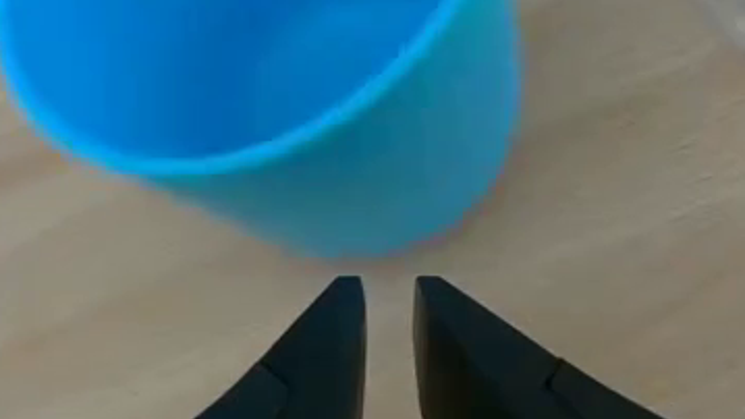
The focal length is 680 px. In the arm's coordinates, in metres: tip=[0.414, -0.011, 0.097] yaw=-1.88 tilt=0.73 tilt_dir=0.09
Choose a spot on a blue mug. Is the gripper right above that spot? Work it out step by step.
Blue mug: at (252, 17)
Going straight down, the gripper lands at: (464, 335)
Offset right in the picture ~ -0.041 m
Offset up in the picture ~ 0.073 m
Picture right, in the arm's axes = (cos(yaw), sin(yaw)) = (cos(-1.88), sin(-1.88)) = (-0.304, -0.953)
Picture up, in the arm's axes = (-sin(yaw), cos(yaw)) = (0.953, -0.304)
Move = offset right * picture right + offset up * picture up = -0.041 * (-0.304, -0.953) + 0.073 * (0.953, -0.304) = (0.082, 0.017) m
Target = tip + move = (0.414, -0.011) + (0.082, 0.017) = (0.496, 0.006) m
Length of the move = sqrt(0.082**2 + 0.017**2) = 0.084 m
Lined up (within 0.02 m)? 0.084 >= 0.02, so no
